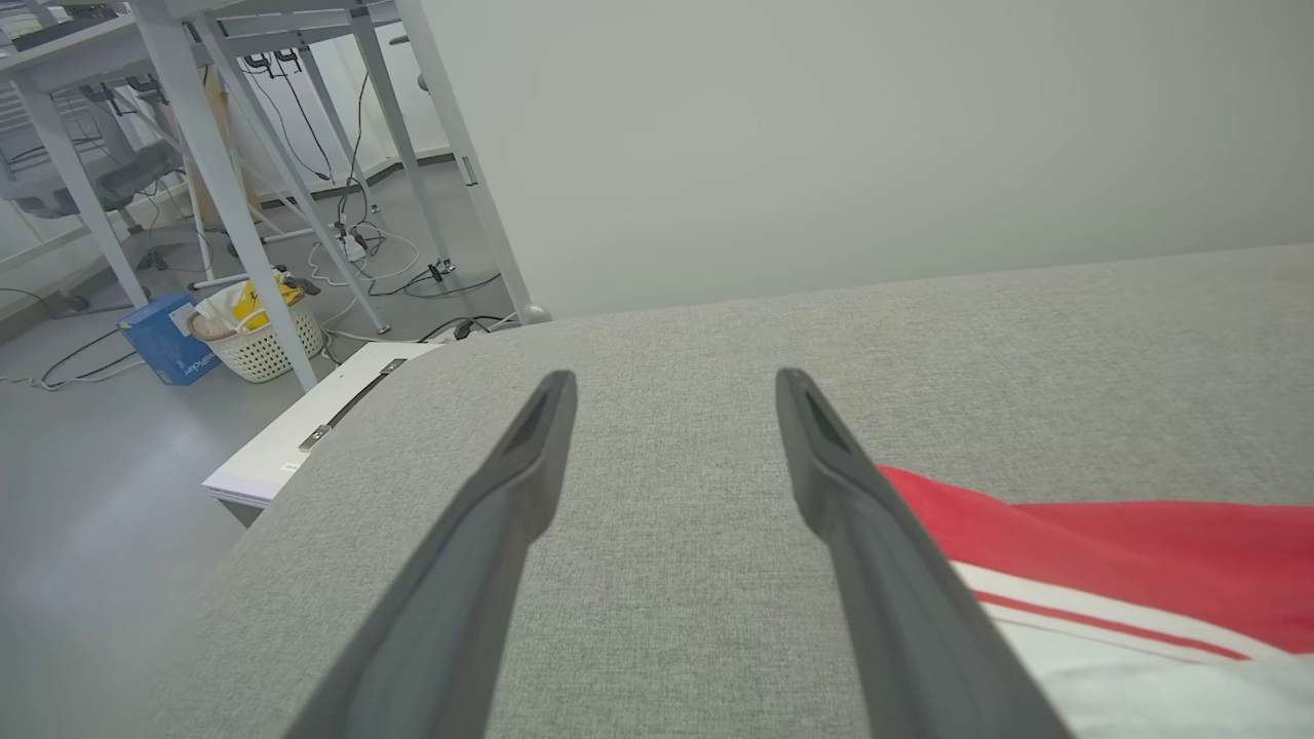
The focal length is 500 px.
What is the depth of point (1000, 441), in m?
0.24
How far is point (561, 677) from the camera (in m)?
0.20
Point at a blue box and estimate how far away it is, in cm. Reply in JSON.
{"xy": [176, 352], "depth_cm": 132.3}
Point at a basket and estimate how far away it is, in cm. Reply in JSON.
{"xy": [248, 350], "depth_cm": 122.4}
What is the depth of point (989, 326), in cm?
31.7
